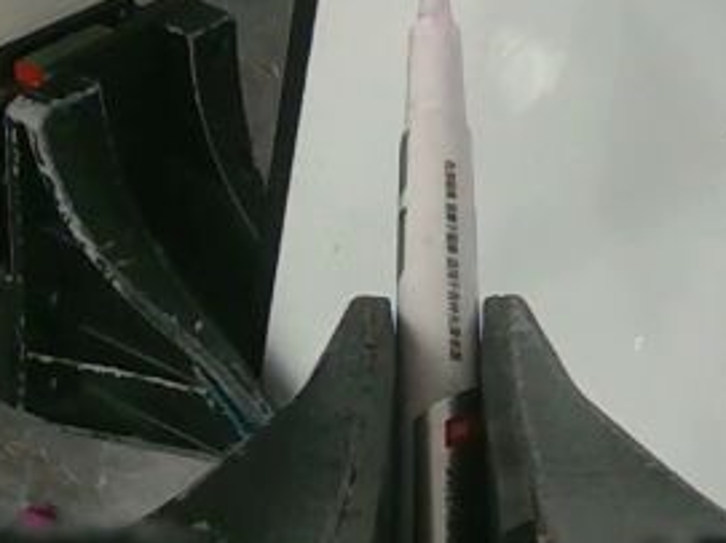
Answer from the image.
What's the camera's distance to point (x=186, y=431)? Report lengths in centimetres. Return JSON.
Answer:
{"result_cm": 31.4}
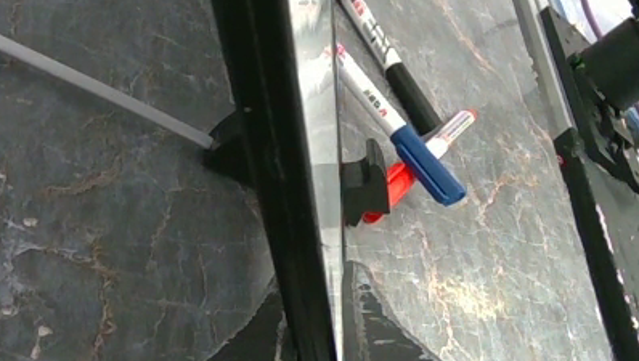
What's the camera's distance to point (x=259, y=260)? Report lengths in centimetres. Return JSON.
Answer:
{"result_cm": 23.8}
